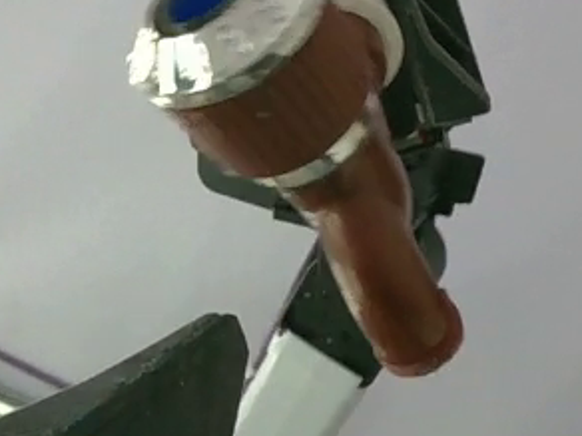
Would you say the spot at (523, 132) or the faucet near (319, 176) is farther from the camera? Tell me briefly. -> I think the spot at (523, 132).
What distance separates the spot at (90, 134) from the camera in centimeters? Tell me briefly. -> The camera is 88.1 centimeters from the spot at (90, 134).
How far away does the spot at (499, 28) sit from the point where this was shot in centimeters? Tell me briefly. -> Somewhere near 74.2 centimeters.
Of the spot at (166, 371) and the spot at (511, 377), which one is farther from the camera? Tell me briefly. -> Looks like the spot at (511, 377).
